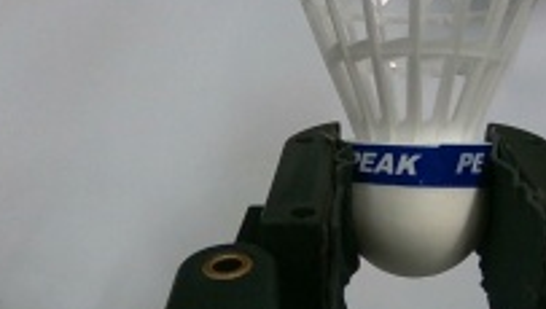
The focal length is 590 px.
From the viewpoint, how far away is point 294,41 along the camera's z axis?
418 mm

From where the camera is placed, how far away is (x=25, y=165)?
0.39 meters

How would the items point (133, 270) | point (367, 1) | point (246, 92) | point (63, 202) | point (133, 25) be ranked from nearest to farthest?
point (367, 1), point (133, 270), point (63, 202), point (246, 92), point (133, 25)

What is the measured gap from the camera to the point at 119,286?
343mm

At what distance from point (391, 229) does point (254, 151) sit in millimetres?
285

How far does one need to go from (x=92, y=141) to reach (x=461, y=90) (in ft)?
1.11

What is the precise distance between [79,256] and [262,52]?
177mm

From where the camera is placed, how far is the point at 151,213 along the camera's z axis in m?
0.36

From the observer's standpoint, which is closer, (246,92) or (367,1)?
(367,1)

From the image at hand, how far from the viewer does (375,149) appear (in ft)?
0.30

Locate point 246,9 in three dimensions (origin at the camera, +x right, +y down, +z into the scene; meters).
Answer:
(-0.018, -0.107, 0.439)

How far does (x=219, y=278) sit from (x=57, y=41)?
0.41 m

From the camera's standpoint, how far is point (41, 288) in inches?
13.69

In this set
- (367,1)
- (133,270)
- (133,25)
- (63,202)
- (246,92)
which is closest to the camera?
(367,1)

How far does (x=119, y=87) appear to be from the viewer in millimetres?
415

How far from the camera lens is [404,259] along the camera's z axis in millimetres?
95

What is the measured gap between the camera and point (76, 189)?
1.241 ft

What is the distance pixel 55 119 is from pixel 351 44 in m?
0.36

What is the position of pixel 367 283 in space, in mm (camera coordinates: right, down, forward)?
(53, 72, 323)

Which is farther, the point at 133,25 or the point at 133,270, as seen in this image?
the point at 133,25

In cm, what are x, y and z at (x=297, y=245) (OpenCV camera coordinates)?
(0.3, 1.2, 7.5)

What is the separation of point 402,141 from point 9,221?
0.34m
